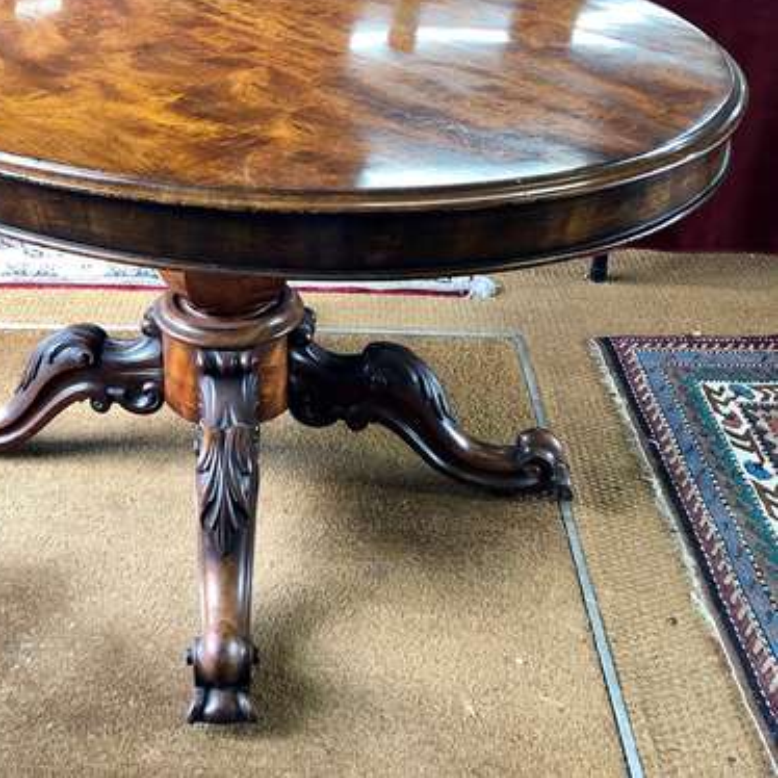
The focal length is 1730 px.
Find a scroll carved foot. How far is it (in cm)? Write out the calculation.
Pixel: (225, 537)
Edges: (221, 720), (229, 354)
Apparent span = sqrt((229 - 221)**2 + (720 - 354)**2) = 366 px
Physical span ~ 47.8 cm
Distance = focal length * physical span / apparent span = 1730 * 47.8 / 366 = 225.9 cm
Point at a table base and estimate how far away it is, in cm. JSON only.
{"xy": [227, 402], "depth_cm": 228.7}
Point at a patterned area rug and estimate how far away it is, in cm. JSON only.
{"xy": [48, 265], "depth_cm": 329.7}
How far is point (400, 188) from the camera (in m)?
1.713
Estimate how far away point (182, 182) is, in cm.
171.8
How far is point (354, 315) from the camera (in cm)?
312.0
